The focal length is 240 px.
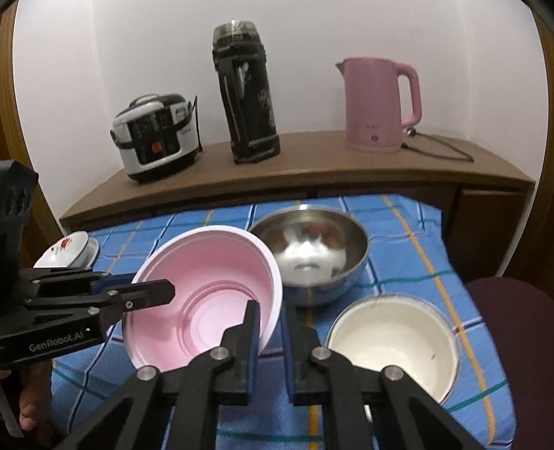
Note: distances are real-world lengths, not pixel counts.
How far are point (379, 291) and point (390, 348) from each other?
73 mm

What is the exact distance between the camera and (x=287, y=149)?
57.2 centimetres

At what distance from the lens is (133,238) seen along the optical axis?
38.9cm

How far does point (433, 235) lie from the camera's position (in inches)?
13.58

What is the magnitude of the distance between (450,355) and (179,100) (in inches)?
26.31

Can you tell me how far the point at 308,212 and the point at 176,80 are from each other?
733 millimetres

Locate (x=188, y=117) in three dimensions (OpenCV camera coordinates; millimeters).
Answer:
(-214, -272, 516)

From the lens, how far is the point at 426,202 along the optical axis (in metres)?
0.44

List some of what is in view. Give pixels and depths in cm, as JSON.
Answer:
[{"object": "white dishes", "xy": [68, 250], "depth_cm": 36.5}, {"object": "rice cooker", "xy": [157, 136], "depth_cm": 47.1}, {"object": "steel bowl", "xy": [313, 254], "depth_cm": 26.6}, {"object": "white enamel bowl", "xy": [394, 343], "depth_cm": 17.2}]

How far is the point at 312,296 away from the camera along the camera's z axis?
19.1 centimetres

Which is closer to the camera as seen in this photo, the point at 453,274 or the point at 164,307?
the point at 164,307

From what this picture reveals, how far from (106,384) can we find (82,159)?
771 mm

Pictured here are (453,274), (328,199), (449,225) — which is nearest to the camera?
(453,274)

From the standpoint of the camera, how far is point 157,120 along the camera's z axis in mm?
459

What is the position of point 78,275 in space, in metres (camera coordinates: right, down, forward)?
(-0.154, 0.035, 0.132)

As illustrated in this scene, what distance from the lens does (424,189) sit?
429 mm

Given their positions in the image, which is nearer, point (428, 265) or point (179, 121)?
point (428, 265)

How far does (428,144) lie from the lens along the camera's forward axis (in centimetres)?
56.4
